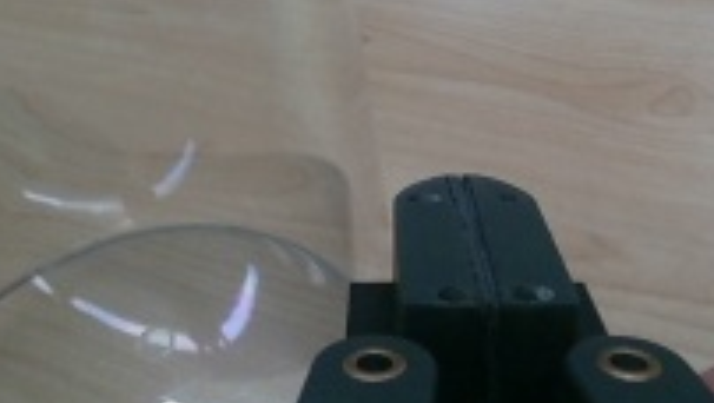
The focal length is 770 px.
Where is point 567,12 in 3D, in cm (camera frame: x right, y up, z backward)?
(7.2, 6.4, -25.7)

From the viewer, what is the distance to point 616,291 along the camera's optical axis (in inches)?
7.12

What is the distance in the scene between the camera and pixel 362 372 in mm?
72

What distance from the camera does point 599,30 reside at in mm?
247

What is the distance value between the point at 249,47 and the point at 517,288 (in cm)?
22.0

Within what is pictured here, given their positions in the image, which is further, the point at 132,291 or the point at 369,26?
the point at 369,26

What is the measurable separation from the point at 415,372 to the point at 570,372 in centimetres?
1.5

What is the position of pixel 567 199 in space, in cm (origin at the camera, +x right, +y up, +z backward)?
(5.6, 0.1, -20.3)

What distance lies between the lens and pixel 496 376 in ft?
0.260

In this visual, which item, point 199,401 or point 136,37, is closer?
point 199,401

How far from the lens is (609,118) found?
8.66 inches

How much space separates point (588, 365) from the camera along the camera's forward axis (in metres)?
0.071

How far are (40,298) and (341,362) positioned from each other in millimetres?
170

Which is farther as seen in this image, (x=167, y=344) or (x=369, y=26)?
(x=369, y=26)

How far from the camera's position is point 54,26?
31.8 cm

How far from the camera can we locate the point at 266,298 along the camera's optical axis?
20.3cm

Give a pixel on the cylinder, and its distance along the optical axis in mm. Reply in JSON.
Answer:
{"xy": [72, 104], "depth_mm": 279}

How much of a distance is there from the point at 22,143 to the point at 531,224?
222 mm
